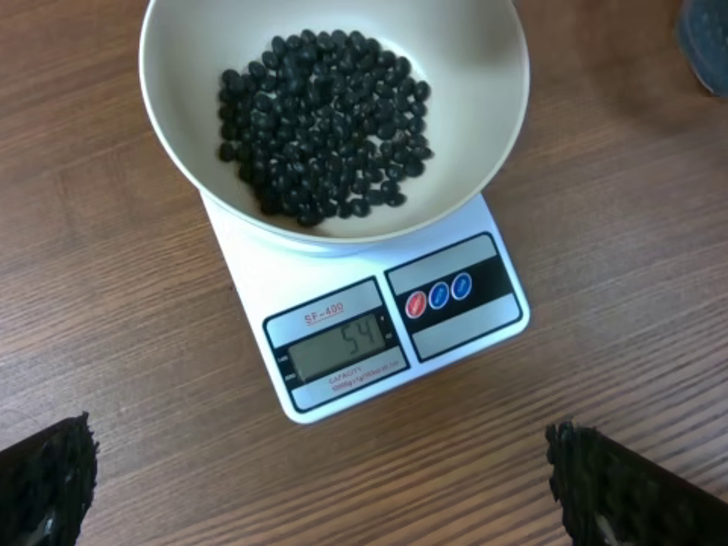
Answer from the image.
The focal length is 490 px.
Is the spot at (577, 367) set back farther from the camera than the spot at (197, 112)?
Yes
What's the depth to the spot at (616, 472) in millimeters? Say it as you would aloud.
Eighty-two millimetres
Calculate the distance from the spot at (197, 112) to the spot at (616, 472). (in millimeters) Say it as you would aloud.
Two hundred thirty-seven millimetres
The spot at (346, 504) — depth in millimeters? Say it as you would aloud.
Two hundred seventy-four millimetres
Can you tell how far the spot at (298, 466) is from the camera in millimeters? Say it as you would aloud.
Two hundred seventy-four millimetres
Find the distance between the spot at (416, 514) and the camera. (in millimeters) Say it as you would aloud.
Two hundred seventy-seven millimetres
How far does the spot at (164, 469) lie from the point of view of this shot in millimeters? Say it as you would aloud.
Two hundred sixty-four millimetres
